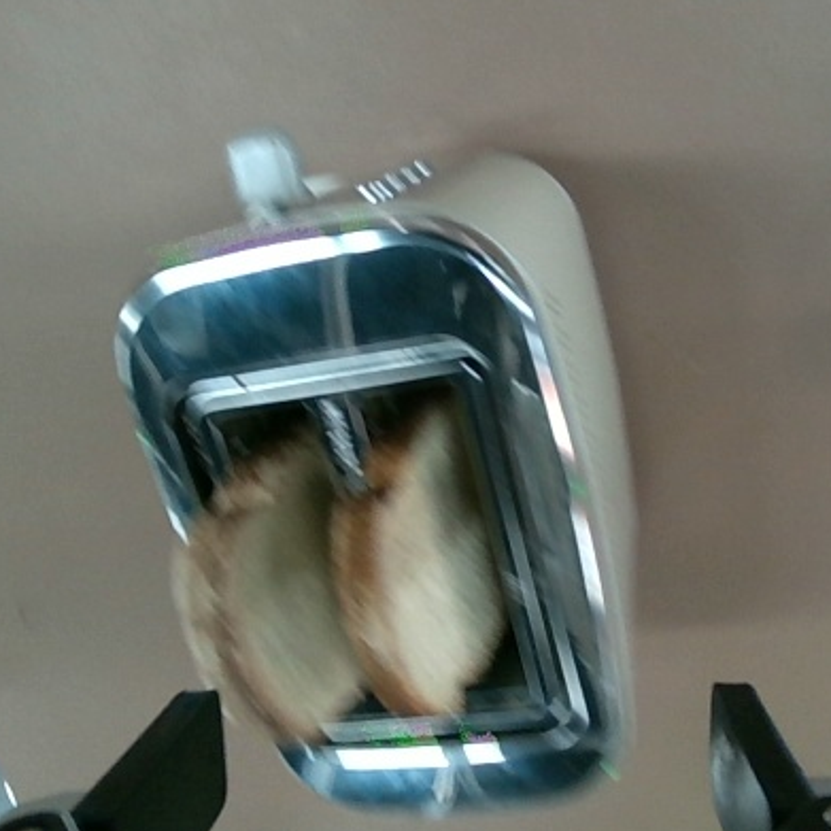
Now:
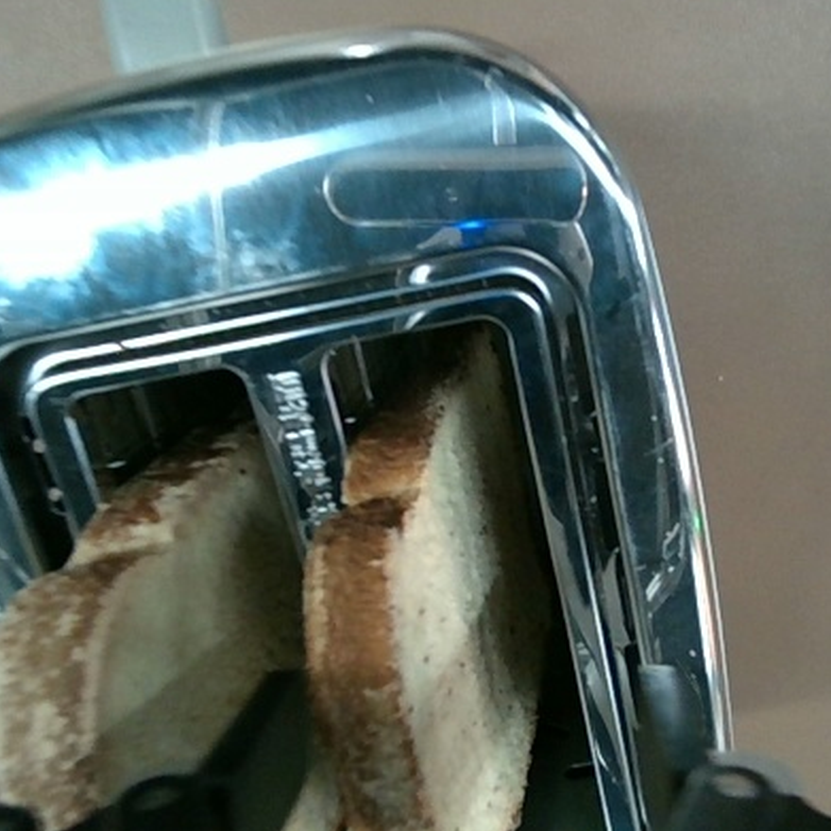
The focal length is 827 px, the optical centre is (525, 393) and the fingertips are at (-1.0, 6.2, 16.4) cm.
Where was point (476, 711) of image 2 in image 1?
[449, 606]
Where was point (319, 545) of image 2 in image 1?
[339, 507]
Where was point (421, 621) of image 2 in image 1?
[402, 552]
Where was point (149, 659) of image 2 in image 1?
[260, 565]
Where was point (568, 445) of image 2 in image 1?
[500, 456]
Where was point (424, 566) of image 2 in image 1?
[404, 521]
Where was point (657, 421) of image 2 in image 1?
[552, 445]
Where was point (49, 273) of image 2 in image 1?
[201, 347]
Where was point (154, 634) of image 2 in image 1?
[262, 552]
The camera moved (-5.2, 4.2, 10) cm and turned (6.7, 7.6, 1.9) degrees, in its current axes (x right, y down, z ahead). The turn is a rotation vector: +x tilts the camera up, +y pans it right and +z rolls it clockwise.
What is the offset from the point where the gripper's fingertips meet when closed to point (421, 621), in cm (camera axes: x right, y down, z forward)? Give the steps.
Same point in image 1: (402, 552)
Lens distortion: small
Without the rotation = (402, 552) rotated by (-6.7, -7.6, -1.9) degrees = (289, 668)
Parallax in x = 289 - 421 = -132 px
Pixels from centre = 289 - 525 = -236 px
Depth = (focal length * move right - pixels from centre * move ahead) / parallax = (827 * (-5.2) - (-236) * 10) / (-132) = (-4300.4 - (-2360)) / (-132) = -1940.4 / (-132) = 14.7 cm
Right of the camera = (x - centre x) * depth / focal length = (421 - 525) * 14.7 / 827 = -1.8 cm
Down from the camera = (y - centre y) * depth / focal length = (621 - 393) * 14.7 / 827 = 4.1 cm
Offset = (right, down, depth) - fingertips = (-1.8, 4.1, 14.7) - (-1.0, 6.2, 16.4) = (-0.8, -2.1, -1.7) cm
Is that point where the fingertips would close? no
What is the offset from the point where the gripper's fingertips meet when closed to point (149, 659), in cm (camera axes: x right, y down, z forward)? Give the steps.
Same point in image 1: (260, 565)
Lens distortion: small
Without the rotation = (260, 565) rotated by (-6.7, -7.6, -1.9) degrees = (129, 693)
Parallax in y = 693 - 659 = 34 px
Pixels from centre = 693 - 393 = 300 px
Depth = (focal length * move down - pixels from centre * move ahead) / parallax = (827 * 4.2 - 300 * 10) / 34 = (3473.4 - 3000) / 34 = 473.4 / 34 = 13.9 cm
Right of the camera = (x - centre x) * depth / focal length = (149 - 525) * 13.9 / 827 = -6.3 cm
Down from the camera = (y - centre y) * depth / focal length = (659 - 393) * 13.9 / 827 = 4.5 cm
Offset = (right, down, depth) - fingertips = (-6.3, 4.5, 13.9) - (-1.0, 6.2, 16.4) = (-5.3, -1.7, -2.5) cm
Is that point where the fingertips would close? no
